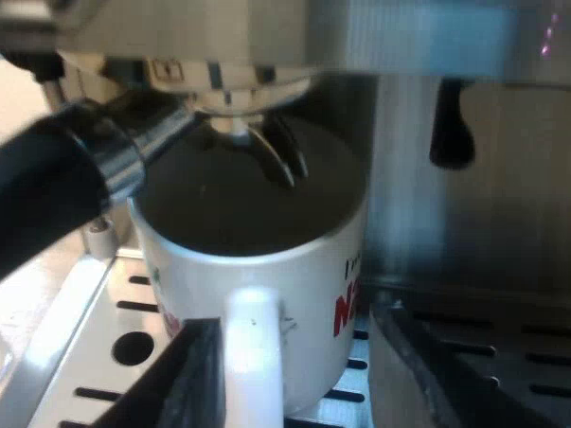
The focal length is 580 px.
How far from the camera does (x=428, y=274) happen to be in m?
0.273

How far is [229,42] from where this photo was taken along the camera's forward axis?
9.8 cm

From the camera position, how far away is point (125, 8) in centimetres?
9.6

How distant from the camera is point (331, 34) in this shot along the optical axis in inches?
3.68

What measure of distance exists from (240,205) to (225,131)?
0.027 m

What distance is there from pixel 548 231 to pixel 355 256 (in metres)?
0.097

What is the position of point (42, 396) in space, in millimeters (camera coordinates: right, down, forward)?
(-103, 77, 247)

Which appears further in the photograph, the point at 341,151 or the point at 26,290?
the point at 26,290

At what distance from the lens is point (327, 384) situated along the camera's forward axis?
9.35 inches

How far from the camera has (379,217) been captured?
0.829 ft

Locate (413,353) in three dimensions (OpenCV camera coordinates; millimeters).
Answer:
(23, 25, 104)

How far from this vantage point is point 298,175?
18.7 centimetres

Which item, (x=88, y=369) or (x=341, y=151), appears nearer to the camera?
(x=341, y=151)

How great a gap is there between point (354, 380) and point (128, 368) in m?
0.099

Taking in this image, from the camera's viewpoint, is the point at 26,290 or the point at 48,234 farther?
the point at 26,290

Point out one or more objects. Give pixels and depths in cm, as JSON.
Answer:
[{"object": "white mug", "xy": [258, 259], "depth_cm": 17.2}, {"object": "metal holder", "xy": [258, 141], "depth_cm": 17.8}]

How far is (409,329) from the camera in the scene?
11.3cm

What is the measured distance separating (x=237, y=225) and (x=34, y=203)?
74mm
